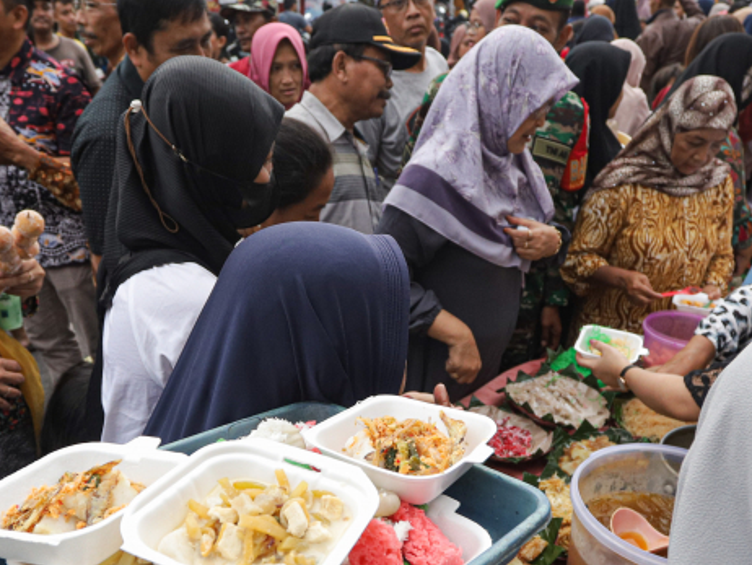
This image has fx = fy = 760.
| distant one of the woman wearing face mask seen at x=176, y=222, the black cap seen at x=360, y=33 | The black cap. |
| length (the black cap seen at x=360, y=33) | 0.25 meters. |
